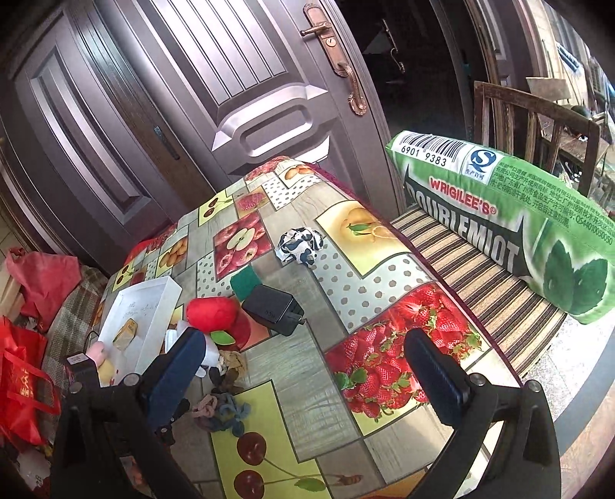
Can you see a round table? No
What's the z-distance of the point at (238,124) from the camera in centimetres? 78.0 cm
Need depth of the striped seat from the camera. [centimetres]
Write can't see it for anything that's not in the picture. 38.6 cm
